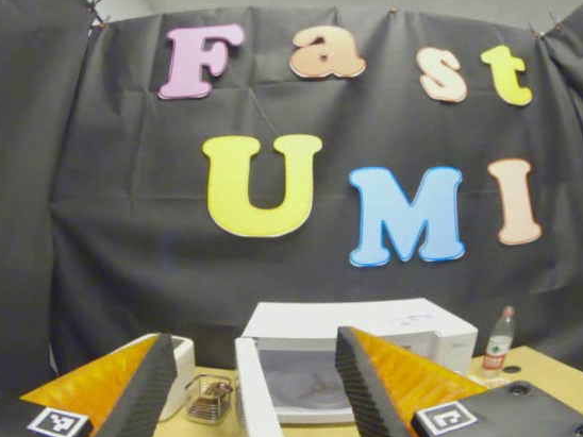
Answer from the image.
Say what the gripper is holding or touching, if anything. nothing clearly; its fingers are apart
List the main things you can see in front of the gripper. microwave, bottle, wire basket, white toaster-like appliance, colourful letters, black curtain
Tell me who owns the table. I can't tell from the photo who owns the table.
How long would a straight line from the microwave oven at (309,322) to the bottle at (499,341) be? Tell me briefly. About 53.4cm, straight-line.
